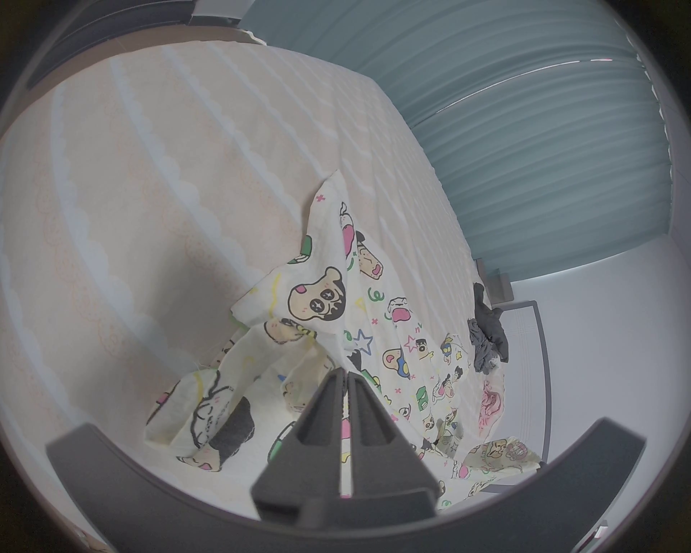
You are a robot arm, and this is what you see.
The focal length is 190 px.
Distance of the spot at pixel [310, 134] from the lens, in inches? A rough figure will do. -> 9 in.
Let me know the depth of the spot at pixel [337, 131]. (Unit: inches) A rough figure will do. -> It's roughly 10 in from the lens.
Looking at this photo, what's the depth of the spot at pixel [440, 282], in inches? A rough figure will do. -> It's 18 in away.
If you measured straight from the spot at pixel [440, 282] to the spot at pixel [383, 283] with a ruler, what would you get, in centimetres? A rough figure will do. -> Estimated: 31 cm.
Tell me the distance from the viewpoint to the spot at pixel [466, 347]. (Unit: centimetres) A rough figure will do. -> 56 cm from the camera.
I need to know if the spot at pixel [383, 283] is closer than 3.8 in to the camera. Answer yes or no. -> No
